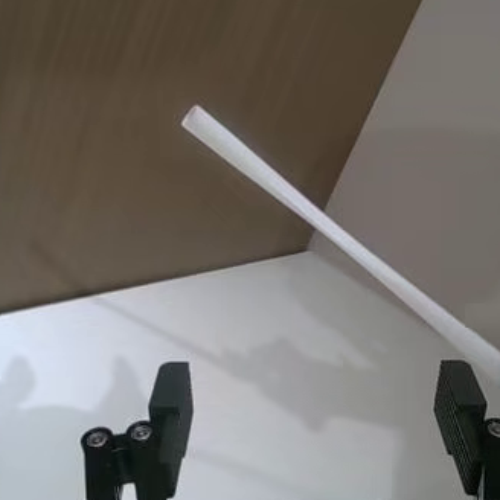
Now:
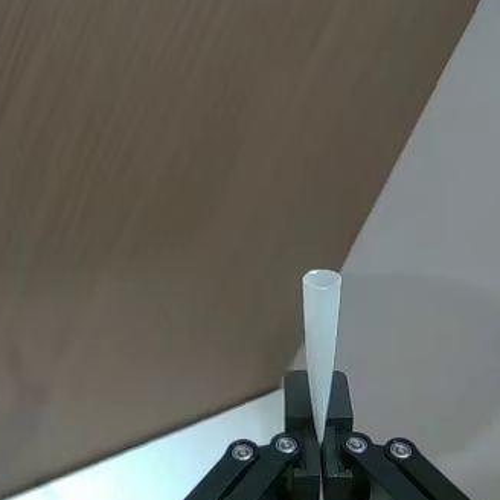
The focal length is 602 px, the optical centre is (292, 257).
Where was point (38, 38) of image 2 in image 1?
out of view
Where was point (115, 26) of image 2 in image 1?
out of view
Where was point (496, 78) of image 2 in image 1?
out of view
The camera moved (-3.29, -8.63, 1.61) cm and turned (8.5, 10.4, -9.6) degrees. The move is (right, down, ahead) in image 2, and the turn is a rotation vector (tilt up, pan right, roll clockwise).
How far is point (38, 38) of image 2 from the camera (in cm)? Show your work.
Match in image 1: out of view, so can't triangulate
Depth by eye ≈ 26.3 cm
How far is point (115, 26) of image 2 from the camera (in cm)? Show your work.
Match in image 1: out of view, so can't triangulate
Depth by eye ≈ 28.7 cm
